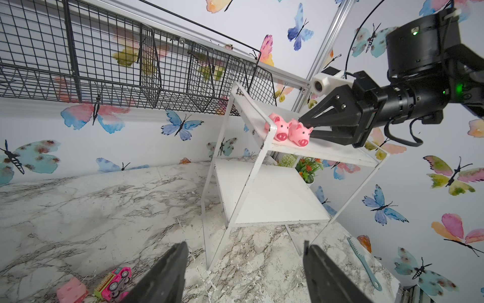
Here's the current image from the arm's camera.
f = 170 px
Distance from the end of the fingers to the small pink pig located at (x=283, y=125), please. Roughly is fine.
The gap is 18cm.
